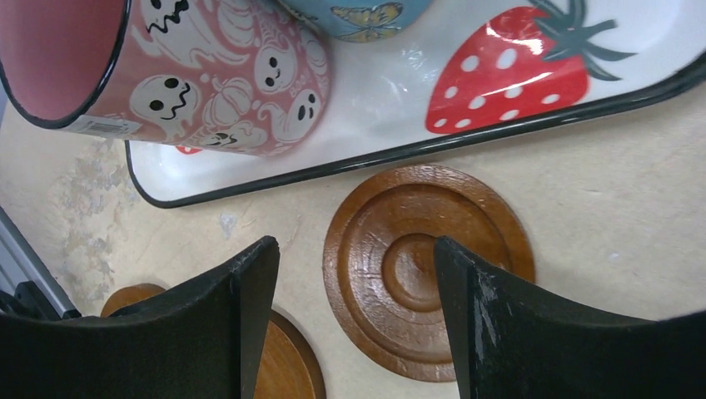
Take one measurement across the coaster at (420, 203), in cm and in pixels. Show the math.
True size ≈ 10.9 cm
Opposite edges: (356, 344), (483, 184)
Size in the image = sqrt((483 - 356)^2 + (344 - 184)^2) = 204 px
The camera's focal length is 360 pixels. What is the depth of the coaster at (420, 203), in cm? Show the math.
Distance from the camera = focal length * true size / size in the image = 360 * 10.9 / 204 = 19.2 cm
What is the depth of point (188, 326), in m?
0.072
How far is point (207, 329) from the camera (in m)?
0.080
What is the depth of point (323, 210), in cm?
21.7
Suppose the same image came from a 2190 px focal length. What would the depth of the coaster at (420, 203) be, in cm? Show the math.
Distance from the camera = focal length * true size / size in the image = 2190 * 10.9 / 204 = 117.0 cm
